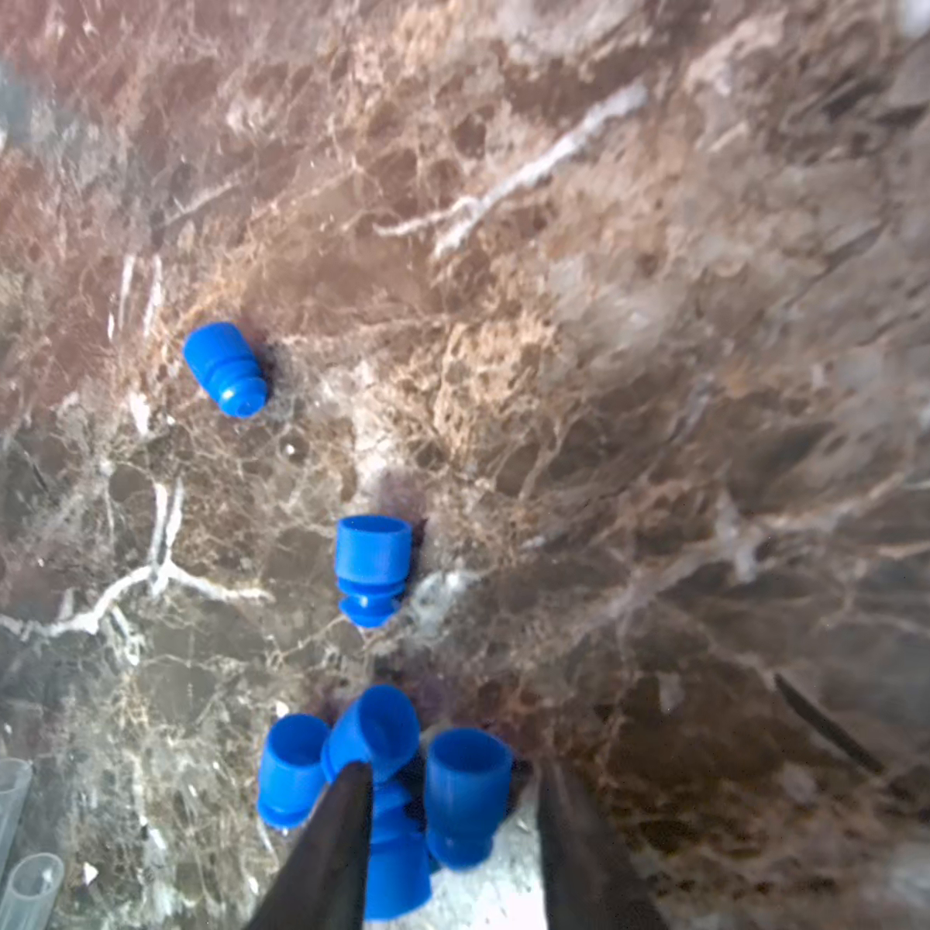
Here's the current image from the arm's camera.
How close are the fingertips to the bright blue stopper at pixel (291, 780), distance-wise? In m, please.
It measures 0.040m.
